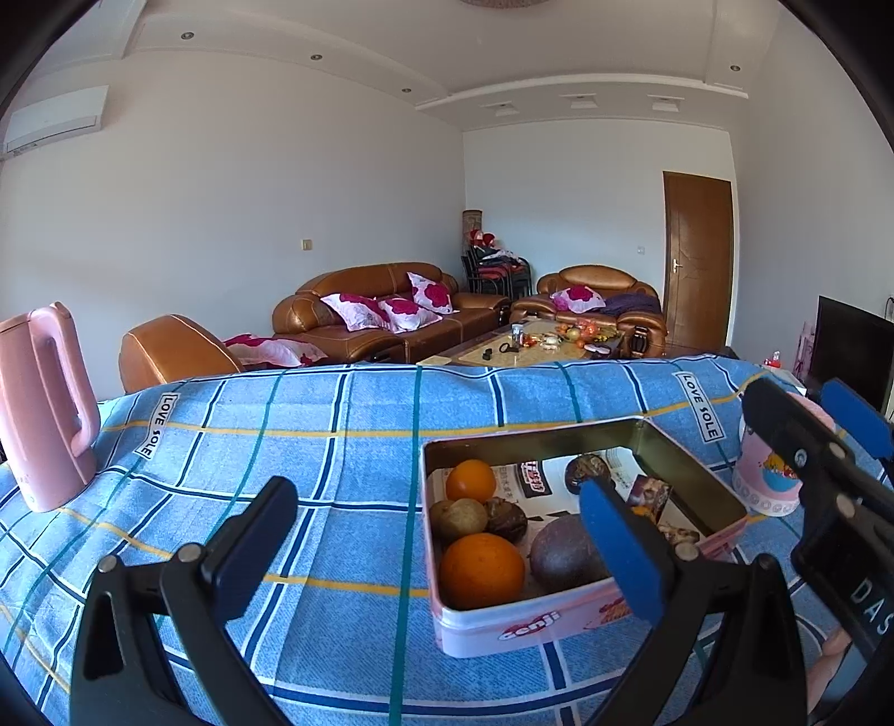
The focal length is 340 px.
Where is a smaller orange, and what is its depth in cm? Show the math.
Location: (473, 479)
Endpoints: (447, 478), (496, 483)
Size in pixels = sqrt((496 - 447)^2 + (483 - 478)^2) = 49 px
Actual size ≈ 3.5 cm
Depth = focal length * actual size / size in pixels = 340 * 3.5 / 49 = 24.3 cm
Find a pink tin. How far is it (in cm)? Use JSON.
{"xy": [464, 634], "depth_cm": 11.9}
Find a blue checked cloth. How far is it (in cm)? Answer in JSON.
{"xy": [336, 636], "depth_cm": 14.0}
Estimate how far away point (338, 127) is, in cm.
235.1
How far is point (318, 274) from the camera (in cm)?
259.6
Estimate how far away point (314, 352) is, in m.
1.59
